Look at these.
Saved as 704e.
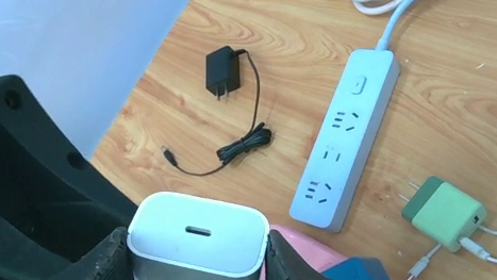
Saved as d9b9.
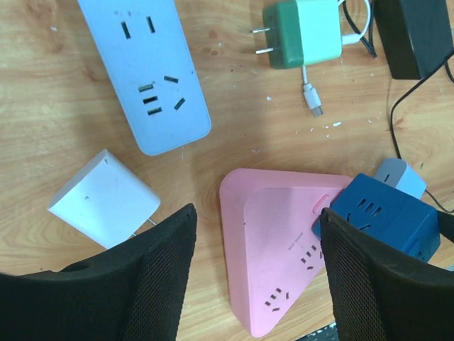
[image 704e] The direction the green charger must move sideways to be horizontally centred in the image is left.
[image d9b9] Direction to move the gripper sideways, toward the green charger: right.
